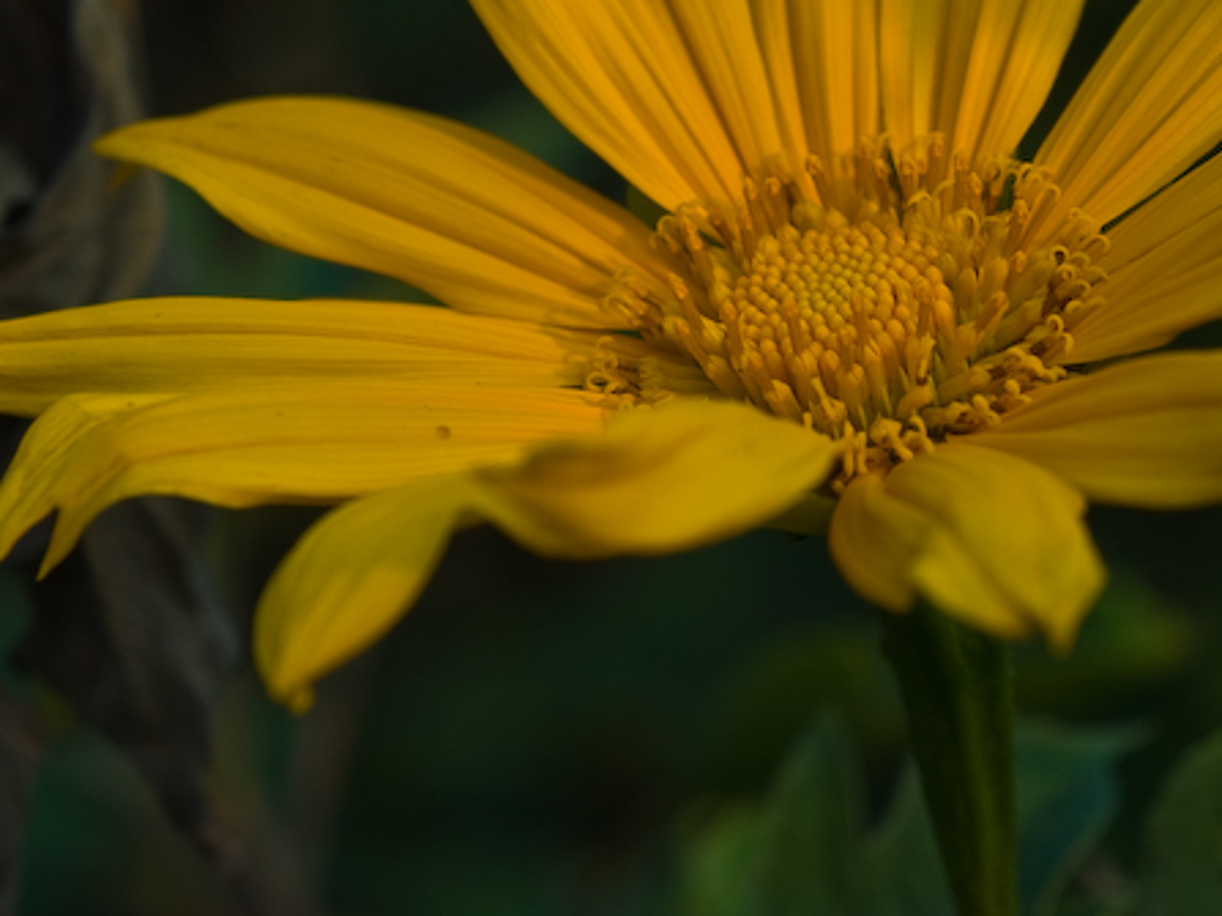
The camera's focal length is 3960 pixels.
Operator: the depth at the disc floret at pixel (876, 296)? Use m.
Robot: Depth: 0.250 m.
Operator: Any idea how far the flower head at pixel (818, 187) is from the yellow petal at pixel (228, 348)? Use m.
Robot: My estimate is 0.047 m.
Operator: In the actual world, the spot at pixel (791, 217) is how far from the disc floret at pixel (876, 296)? Use m.
Robot: It comes to 0.013 m.
Operator: Less than 0.4 m from the camera: is that where the yellow petal at pixel (228, 348) is?
Robot: yep
Operator: does the flower head at pixel (818, 187) sit further than 0.1 m away from the lens
Robot: yep
